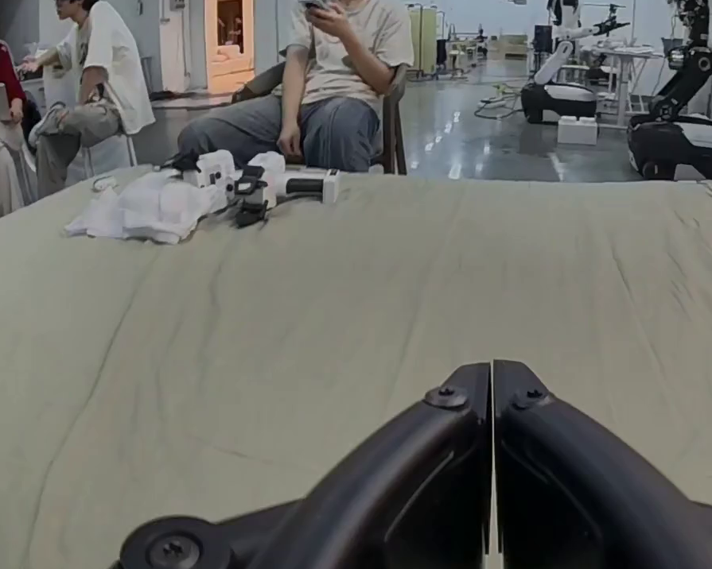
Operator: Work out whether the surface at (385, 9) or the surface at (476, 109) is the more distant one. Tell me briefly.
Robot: Looks like the surface at (476, 109).
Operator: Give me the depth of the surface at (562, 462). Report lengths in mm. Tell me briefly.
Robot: About 70 mm.
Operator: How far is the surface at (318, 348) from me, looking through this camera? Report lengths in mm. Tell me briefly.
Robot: About 515 mm from the camera.
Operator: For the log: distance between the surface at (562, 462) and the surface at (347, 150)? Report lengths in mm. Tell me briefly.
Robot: Roughly 1150 mm in a straight line.
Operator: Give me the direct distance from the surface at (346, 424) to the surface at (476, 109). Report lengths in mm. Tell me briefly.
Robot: That's roughly 4729 mm.
